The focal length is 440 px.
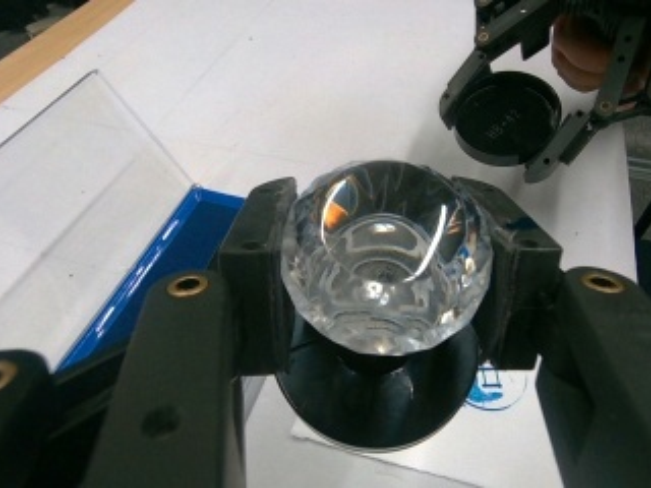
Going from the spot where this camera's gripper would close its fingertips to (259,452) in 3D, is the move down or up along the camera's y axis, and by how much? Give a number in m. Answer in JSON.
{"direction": "down", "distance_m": 0.098}

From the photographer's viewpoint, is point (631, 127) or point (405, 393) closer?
point (405, 393)

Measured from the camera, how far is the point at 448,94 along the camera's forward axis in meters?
0.24

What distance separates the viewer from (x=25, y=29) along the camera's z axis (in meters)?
1.96

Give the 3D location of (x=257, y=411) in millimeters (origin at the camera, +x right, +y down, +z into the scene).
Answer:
(-32, 79, 210)

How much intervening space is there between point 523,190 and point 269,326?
9.93 inches

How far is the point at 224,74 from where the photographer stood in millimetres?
394

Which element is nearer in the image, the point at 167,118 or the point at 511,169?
the point at 511,169

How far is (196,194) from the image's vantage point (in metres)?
0.28

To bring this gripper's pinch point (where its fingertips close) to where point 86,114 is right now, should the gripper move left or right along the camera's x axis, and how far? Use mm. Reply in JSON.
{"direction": "left", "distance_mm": 134}

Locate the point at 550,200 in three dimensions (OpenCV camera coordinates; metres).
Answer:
(0.144, -0.028, 0.275)

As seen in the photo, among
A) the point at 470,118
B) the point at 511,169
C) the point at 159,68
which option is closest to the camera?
the point at 470,118

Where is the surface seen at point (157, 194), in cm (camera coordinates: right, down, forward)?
(-10.7, -3.2, 28.9)

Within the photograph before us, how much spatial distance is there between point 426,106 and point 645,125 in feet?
4.25

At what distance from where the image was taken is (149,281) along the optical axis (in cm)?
24.4

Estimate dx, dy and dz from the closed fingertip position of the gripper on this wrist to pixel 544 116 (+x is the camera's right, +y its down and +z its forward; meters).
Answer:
(0.101, -0.061, 0.112)

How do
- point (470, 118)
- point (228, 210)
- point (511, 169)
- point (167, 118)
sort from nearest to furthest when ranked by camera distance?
1. point (470, 118)
2. point (228, 210)
3. point (511, 169)
4. point (167, 118)

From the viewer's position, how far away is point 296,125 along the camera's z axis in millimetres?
343

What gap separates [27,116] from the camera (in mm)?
375

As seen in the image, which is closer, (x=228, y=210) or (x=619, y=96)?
(x=619, y=96)

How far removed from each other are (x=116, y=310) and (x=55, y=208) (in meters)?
0.06

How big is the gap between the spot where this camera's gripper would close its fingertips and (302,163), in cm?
21.6

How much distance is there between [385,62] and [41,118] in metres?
0.27

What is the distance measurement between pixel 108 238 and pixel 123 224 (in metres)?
0.01

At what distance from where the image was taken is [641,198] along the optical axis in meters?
1.09

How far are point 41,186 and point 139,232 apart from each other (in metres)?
0.07

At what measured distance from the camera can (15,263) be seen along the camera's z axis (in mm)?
238
